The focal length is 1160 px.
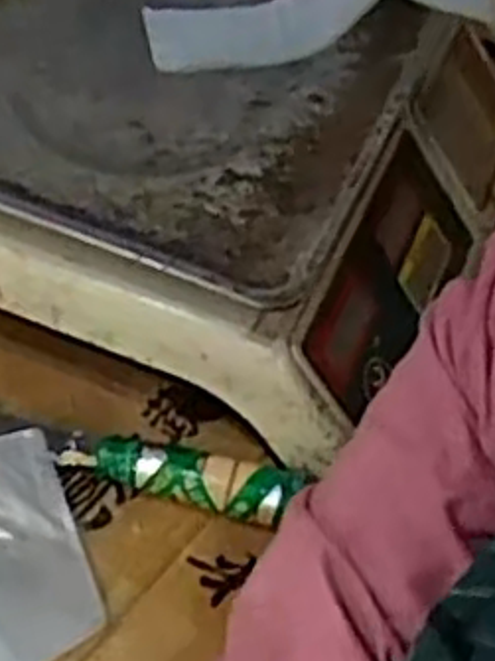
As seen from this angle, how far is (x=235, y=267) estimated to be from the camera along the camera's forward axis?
1.597ft

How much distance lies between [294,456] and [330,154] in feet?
0.475

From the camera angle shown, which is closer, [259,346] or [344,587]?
[344,587]

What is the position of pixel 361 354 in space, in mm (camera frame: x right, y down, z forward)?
(53, 11, 543)

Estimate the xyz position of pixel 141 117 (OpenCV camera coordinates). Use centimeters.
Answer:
(-5.1, -10.3, 55.7)

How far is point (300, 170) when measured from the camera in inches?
21.33

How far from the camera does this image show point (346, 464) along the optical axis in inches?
16.67

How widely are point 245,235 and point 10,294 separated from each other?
0.356ft

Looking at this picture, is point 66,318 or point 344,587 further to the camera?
point 66,318

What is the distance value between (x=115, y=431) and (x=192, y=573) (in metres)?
0.089

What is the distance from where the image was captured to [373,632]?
1.223 ft

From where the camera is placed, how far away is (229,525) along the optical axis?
51.4 centimetres

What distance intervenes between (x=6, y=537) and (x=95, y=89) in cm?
21.9

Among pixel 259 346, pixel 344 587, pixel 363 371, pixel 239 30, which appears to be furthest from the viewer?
pixel 239 30

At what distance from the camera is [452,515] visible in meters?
0.390

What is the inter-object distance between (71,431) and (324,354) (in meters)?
0.122

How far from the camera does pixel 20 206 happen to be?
1.602ft

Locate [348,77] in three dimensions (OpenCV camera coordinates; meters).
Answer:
(0.051, -0.129, 0.594)

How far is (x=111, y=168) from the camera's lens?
1.720ft

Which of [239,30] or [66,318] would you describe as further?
[239,30]

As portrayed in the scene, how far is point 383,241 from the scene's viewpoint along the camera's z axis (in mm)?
571

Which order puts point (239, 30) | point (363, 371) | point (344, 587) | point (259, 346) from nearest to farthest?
1. point (344, 587)
2. point (259, 346)
3. point (363, 371)
4. point (239, 30)

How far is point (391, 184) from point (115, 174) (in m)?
0.144
